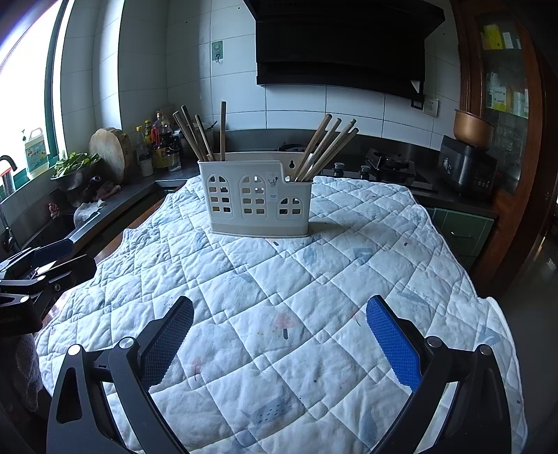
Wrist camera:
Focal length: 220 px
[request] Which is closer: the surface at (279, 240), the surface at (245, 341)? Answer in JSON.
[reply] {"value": "surface at (245, 341)"}
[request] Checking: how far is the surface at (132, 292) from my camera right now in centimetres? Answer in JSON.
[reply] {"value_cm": 27.5}
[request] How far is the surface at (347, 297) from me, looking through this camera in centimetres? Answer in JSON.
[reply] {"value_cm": 27.5}
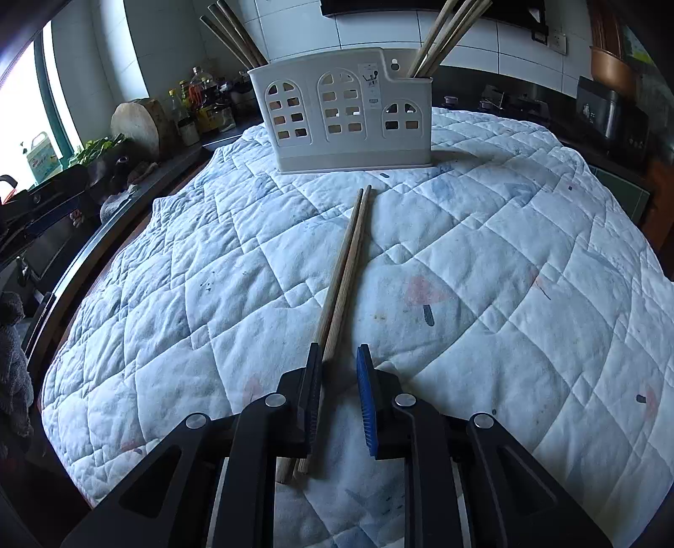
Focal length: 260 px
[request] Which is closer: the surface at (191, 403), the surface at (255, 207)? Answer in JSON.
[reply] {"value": "surface at (191, 403)"}
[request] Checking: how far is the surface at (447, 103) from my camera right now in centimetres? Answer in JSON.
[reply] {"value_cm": 53.8}
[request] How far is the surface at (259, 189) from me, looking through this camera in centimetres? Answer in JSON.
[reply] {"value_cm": 28.4}
